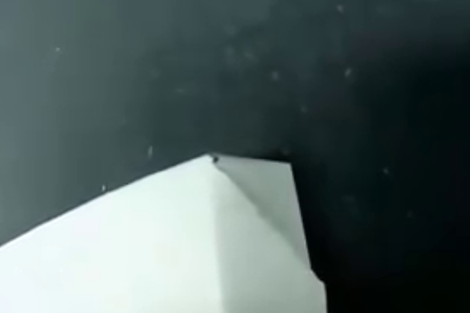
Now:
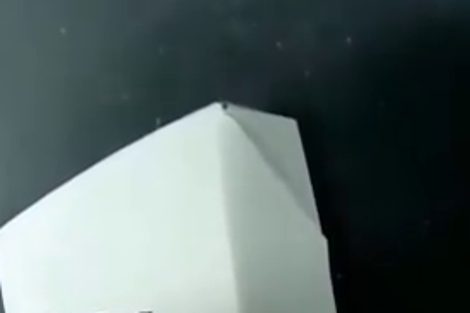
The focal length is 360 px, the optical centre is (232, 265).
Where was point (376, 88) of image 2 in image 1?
[375, 124]
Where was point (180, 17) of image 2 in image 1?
[175, 44]
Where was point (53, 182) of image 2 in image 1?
[48, 205]
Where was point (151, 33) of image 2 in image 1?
[146, 58]
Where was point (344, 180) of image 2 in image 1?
[339, 219]
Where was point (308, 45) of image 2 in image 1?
[305, 77]
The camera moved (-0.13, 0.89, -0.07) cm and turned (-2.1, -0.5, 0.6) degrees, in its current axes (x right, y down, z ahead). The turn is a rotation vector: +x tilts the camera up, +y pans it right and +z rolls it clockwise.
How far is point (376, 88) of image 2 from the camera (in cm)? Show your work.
Match in image 1: (375, 124)
Lens distortion: too large to triangulate
Depth: about 9.9 cm
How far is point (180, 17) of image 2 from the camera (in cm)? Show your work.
Match in image 1: (175, 44)
Lens distortion: too large to triangulate
Depth: about 13.0 cm
